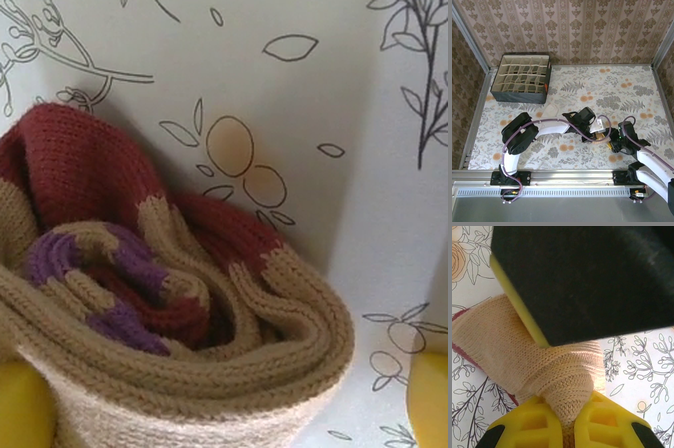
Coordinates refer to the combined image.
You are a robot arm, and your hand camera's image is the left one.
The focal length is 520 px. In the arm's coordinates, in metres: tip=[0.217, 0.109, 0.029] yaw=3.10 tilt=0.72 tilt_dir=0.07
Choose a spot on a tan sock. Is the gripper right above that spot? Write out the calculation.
Tan sock: at (157, 326)
Spot straight below the gripper: (232, 377)
Error right in the image ≈ -0.011 m
Error up in the image ≈ 0.012 m
Image right, in the arm's axes = (cos(yaw), sin(yaw)) = (cos(3.10), sin(3.10)) = (-0.999, 0.042)
Image up, in the arm's axes = (-sin(yaw), cos(yaw)) = (-0.042, -0.999)
Move = error right × image right + error up × image up = -0.011 × (-0.999, 0.042) + 0.012 × (-0.042, -0.999) = (0.010, -0.012) m
Goal = tip + move = (0.217, 0.109) + (0.010, -0.012) = (0.227, 0.097) m
Distance to move = √(0.010² + (-0.012)²) = 0.016 m
Lined up (within 0.02 m)? 0.016 < 0.02, so yes
